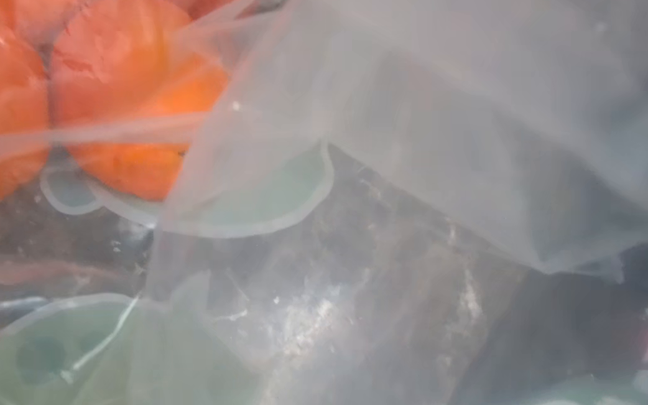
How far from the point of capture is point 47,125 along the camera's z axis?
0.141m

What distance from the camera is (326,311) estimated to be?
22.4cm

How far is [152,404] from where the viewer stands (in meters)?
0.168

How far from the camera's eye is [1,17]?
5.39 inches

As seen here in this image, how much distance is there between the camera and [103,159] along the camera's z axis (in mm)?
150

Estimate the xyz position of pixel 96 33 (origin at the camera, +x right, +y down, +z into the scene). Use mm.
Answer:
(-83, -59, 139)

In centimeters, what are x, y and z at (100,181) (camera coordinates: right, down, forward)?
(-9.2, -0.8, 15.7)

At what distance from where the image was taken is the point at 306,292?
0.218 meters

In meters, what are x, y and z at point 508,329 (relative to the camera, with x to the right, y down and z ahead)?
(0.104, 0.070, 0.279)

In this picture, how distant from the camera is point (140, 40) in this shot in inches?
5.72

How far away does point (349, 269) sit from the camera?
23.6cm

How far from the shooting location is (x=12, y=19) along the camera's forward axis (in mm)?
138
